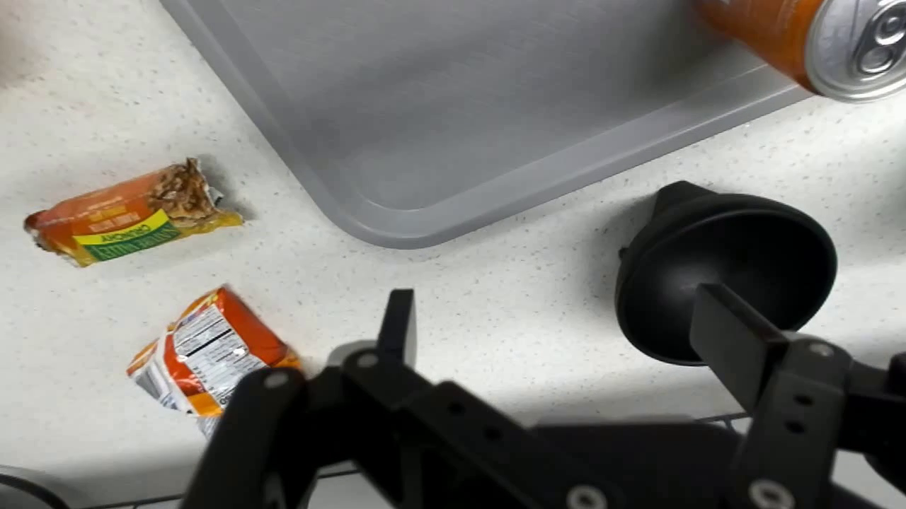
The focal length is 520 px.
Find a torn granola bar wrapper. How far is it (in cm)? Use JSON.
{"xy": [127, 219], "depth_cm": 30.7}
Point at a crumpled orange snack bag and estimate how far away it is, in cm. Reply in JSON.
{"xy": [216, 346], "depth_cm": 37.0}
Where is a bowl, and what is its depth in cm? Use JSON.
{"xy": [764, 241], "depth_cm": 31.7}
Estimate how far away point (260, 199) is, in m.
0.332
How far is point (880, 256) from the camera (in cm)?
36.2
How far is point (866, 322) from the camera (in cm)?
40.2
